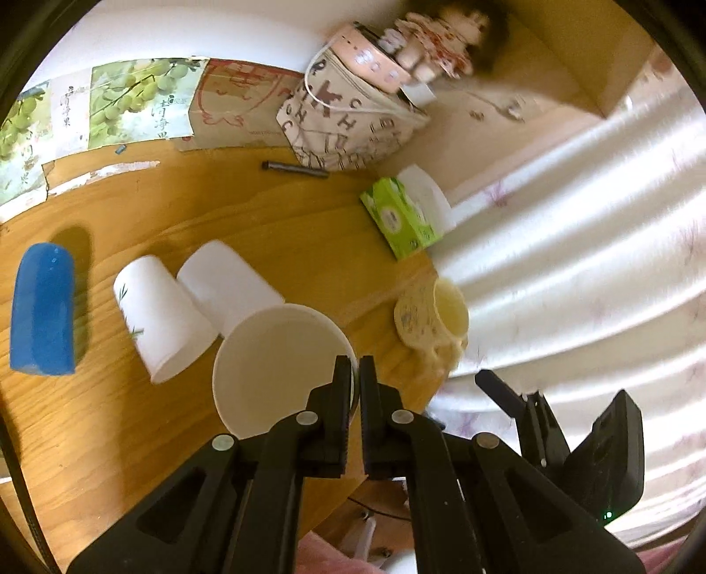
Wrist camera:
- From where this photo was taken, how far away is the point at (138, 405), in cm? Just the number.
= 16.5
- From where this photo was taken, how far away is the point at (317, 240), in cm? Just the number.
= 35.8
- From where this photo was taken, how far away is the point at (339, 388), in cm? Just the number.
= 9.2
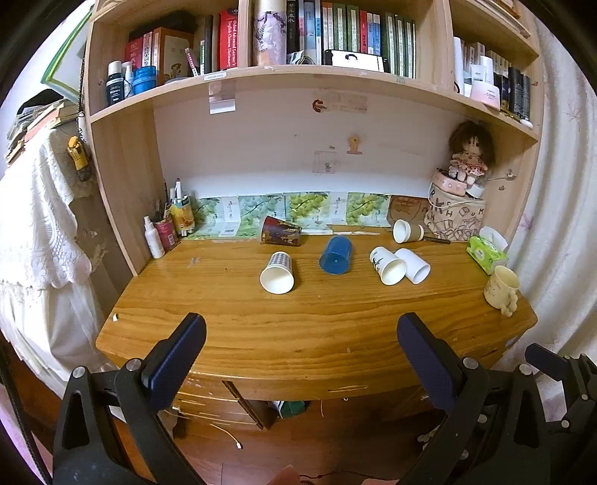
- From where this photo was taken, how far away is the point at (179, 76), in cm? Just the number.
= 43.9
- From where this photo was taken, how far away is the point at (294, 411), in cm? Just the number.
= 80.0
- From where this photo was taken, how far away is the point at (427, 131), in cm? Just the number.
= 60.3
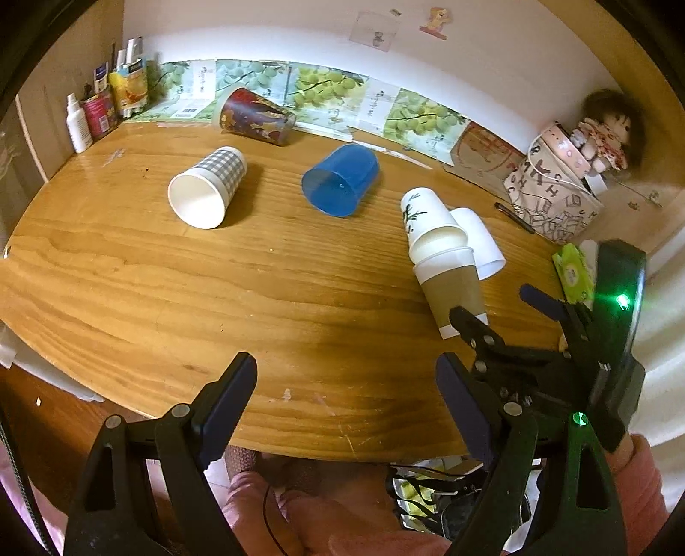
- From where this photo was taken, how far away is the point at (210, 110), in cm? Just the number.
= 38.0
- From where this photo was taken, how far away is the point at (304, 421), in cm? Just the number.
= 20.1
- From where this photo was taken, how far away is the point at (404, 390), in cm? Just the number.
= 23.5
